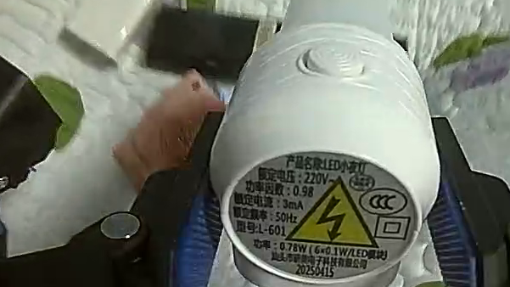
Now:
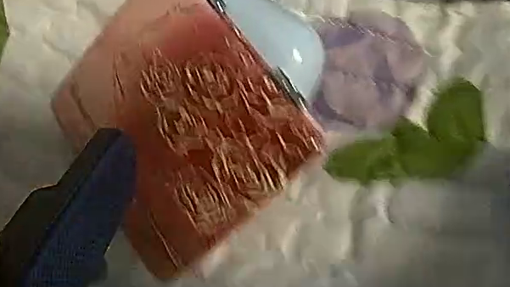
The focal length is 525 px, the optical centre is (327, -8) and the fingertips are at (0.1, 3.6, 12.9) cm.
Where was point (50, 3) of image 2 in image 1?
[110, 95]
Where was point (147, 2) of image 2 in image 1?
[180, 96]
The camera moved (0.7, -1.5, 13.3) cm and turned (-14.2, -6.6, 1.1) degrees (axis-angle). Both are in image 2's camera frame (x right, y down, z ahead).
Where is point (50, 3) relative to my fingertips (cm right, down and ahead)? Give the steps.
Same point in image 1: (110, 95)
Lens distortion: noticeable, but triangulation still works here
With the camera's turn undone = (110, 95) rotated by (14.2, 6.6, -1.1) degrees = (182, -35)
Disparity in x = 182 - 50 = 132 px
Pixels from centre = 182 - 327 = -145 px
Depth = (focal length · move right - pixels from centre · move ahead) / disparity = (525 · 0.7 - (-145) · 13.3) / 132 = (367.5 - (-1928.5)) / 132 = 2296 / 132 = 17.4 cm
Right of the camera ≈ -10.2 cm
Down from the camera ≈ 0.4 cm
Offset = (right, down, depth) - fingertips = (-10.2, 0.4, 17.4) - (0.1, 3.6, 12.9) = (-10.3, -3.2, 4.5) cm
Between the fingers? no
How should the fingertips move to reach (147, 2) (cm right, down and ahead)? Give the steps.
Same point in image 1: (180, 96)
Lens distortion: small
With the camera's turn undone = (180, 96) rotated by (14.2, 6.6, -1.1) degrees = (246, -34)
Disparity in x = 246 - 147 = 99 px
Pixels from centre = 246 - 327 = -81 px
Depth = (focal length · move right - pixels from centre · move ahead) / disparity = (525 · 0.7 - (-81) · 13.3) / 99 = (367.5 - (-1077.3)) / 99 = 1444.8 / 99 = 14.6 cm
Right of the camera ≈ -5.2 cm
Down from the camera ≈ 0.3 cm
Offset = (right, down, depth) - fingertips = (-5.2, 0.3, 14.6) - (0.1, 3.6, 12.9) = (-5.3, -3.3, 1.7) cm
Between the fingers? no
